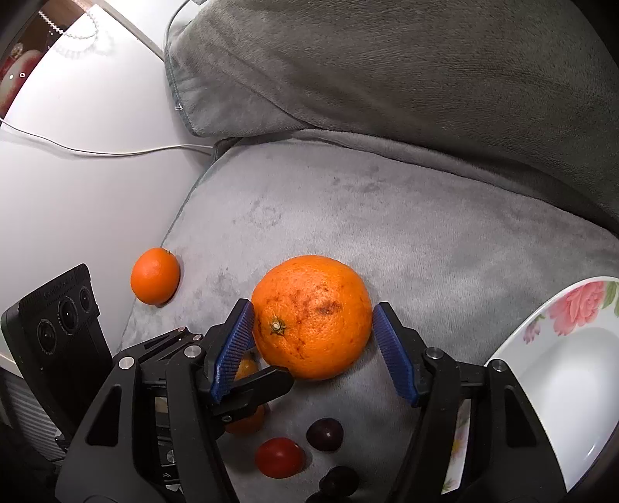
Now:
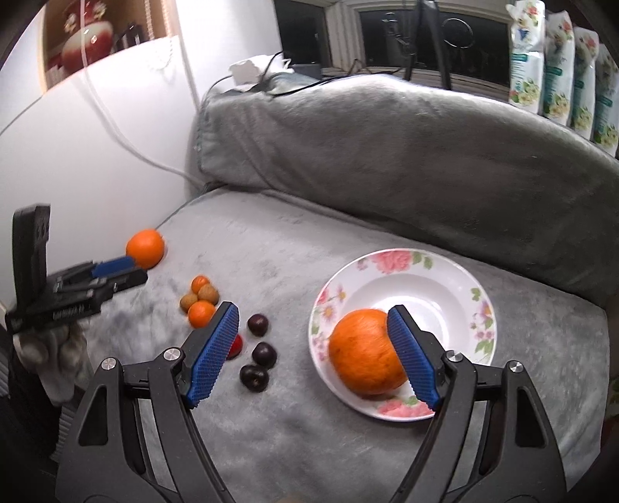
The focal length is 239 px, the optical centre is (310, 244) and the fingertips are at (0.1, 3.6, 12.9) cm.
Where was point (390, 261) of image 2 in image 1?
[576, 309]
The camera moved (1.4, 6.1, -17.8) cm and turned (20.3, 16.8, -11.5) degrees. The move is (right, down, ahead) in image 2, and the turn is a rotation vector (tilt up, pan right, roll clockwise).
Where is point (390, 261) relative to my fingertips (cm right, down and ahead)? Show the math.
Same point in image 1: (576, 309)
Lens distortion: too large to triangulate
Depth ≈ 25.2 cm
Right of the camera ≈ 8.8 cm
Down from the camera ≈ 1.9 cm
From the fingertips = (right, down, depth) - fingertips = (8.8, 1.9, 25.2) - (0.1, 3.6, 12.9) = (8.7, -1.7, 12.3) cm
Between the fingers? no
